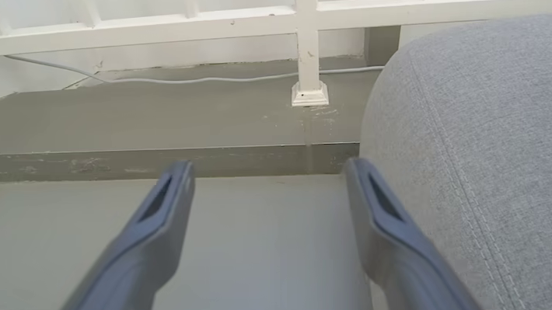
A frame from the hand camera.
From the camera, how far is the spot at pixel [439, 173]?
It's 265 millimeters away.
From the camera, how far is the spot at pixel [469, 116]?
It's 279 millimeters away.
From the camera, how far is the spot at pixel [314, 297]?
It's 533 millimeters away.
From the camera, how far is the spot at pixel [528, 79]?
It's 281 millimeters away.
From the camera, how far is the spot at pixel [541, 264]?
It's 191 millimeters away.
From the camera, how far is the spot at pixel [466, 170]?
It's 250 millimeters away.
